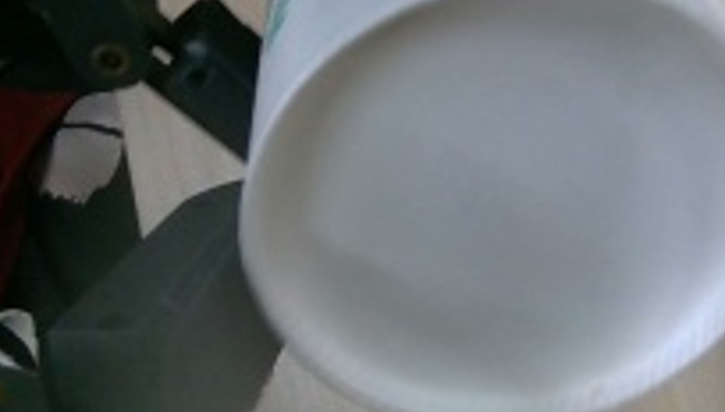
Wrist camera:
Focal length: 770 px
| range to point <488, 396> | 3.5 inches |
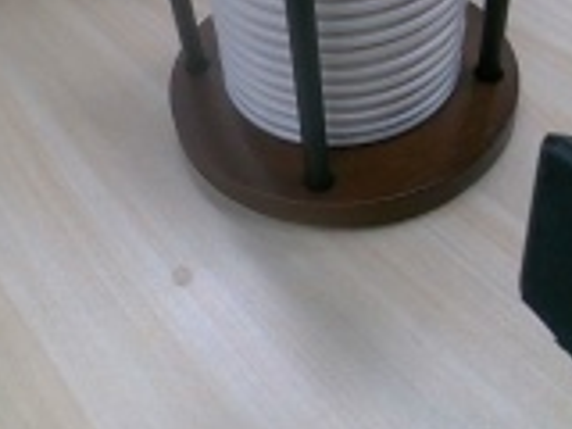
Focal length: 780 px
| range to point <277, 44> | 7.9 inches |
